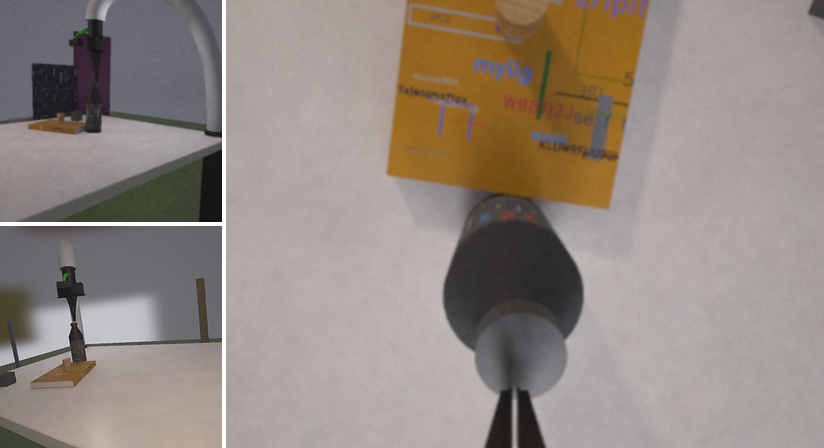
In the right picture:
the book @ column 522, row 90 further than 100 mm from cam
Yep.
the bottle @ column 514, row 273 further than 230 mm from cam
Nope.
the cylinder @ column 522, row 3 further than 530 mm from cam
Nope.
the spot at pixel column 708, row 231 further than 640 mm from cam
Nope.
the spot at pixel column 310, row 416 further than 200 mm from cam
Yep.
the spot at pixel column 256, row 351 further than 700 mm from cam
Nope.
